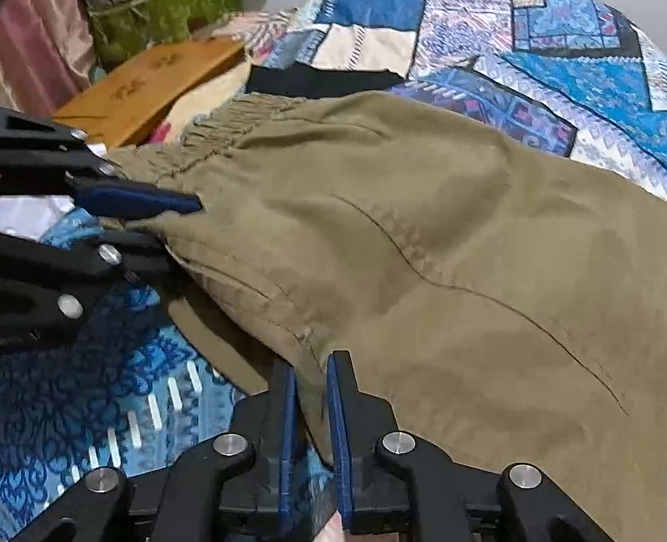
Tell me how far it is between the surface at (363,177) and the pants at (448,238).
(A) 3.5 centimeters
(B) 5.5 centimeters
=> (B) 5.5 centimeters
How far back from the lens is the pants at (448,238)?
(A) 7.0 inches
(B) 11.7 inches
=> (A) 7.0 inches
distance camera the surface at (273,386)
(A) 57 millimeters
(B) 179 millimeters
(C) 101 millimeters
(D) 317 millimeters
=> (C) 101 millimeters
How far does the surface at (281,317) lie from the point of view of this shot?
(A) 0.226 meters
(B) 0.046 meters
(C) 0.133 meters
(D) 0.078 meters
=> (C) 0.133 meters
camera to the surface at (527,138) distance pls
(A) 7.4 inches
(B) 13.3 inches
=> (B) 13.3 inches
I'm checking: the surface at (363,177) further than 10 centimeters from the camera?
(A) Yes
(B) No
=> (A) Yes
